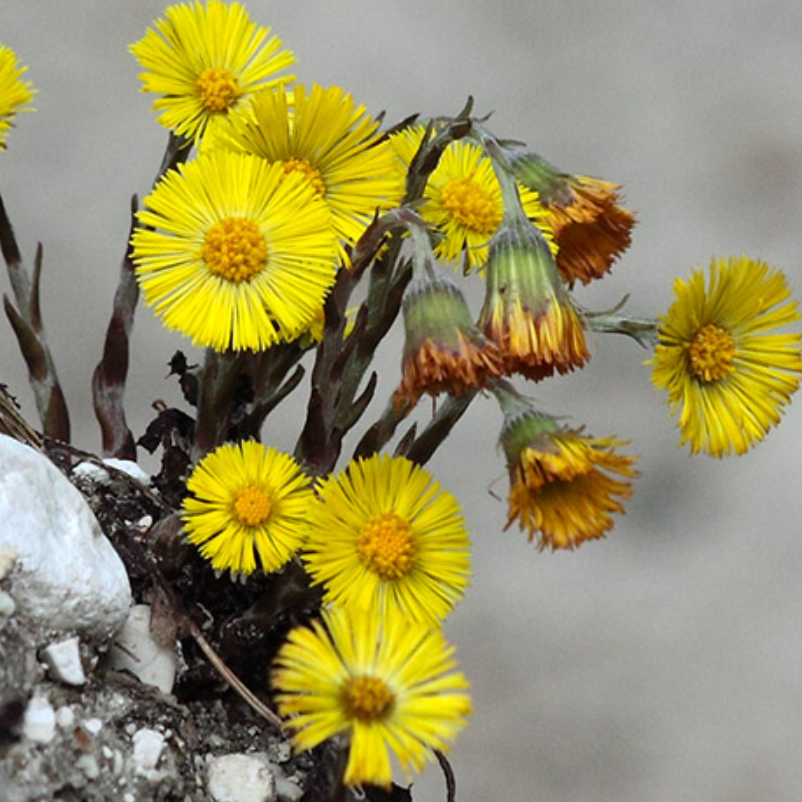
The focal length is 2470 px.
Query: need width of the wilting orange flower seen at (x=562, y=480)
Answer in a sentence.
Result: The width of the wilting orange flower seen at (x=562, y=480) is 1.8 cm.
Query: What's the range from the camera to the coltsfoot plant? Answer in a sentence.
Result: The coltsfoot plant has a depth from the camera of 35.5 cm.
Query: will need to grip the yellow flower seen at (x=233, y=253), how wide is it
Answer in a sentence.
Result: For the yellow flower seen at (x=233, y=253), the width is 2.6 cm.
